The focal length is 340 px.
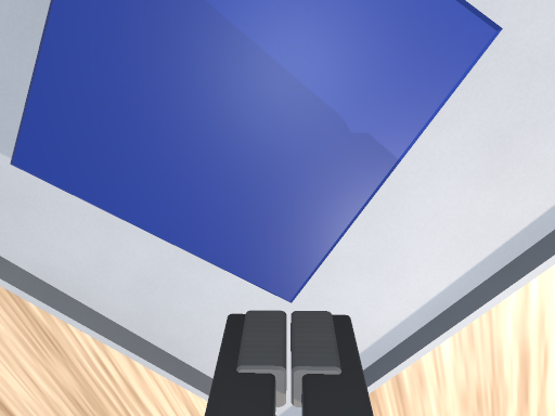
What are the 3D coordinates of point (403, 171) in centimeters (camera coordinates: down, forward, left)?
(-1.0, 9.5, -3.5)

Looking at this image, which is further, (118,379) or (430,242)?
(118,379)

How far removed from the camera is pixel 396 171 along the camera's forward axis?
3.75 inches

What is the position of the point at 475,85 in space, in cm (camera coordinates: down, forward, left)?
(-3.1, 8.5, -5.0)

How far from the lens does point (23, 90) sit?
0.297 feet

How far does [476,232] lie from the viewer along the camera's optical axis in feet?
0.34

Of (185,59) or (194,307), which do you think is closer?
(185,59)

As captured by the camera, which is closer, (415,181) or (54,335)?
(415,181)

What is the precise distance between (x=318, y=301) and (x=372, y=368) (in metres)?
0.04

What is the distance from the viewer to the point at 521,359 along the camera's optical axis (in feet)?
0.41

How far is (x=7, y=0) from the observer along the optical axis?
8.2cm

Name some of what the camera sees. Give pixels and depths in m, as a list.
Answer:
- block [241,116]: 0.044 m

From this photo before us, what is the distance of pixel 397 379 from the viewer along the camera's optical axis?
0.13m

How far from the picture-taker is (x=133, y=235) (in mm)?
108

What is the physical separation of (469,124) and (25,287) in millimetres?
143

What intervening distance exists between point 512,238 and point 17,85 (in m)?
0.15

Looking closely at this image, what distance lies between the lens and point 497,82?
0.09 meters

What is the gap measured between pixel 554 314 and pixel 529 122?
7.2 cm
